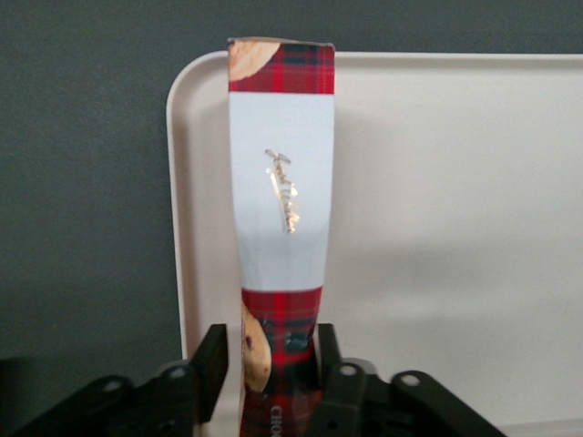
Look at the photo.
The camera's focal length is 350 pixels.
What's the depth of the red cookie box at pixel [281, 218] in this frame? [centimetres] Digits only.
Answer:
13.0
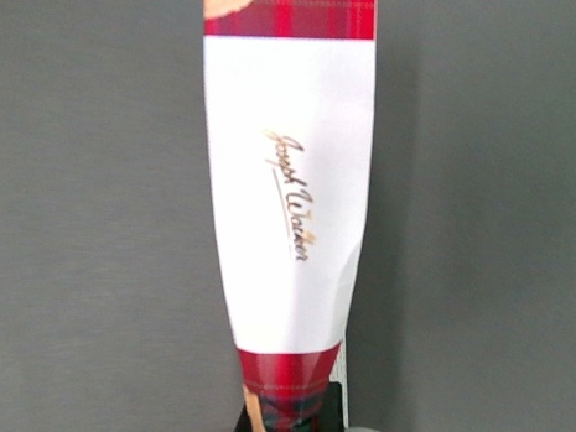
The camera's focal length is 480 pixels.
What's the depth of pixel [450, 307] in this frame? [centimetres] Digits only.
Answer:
19.8
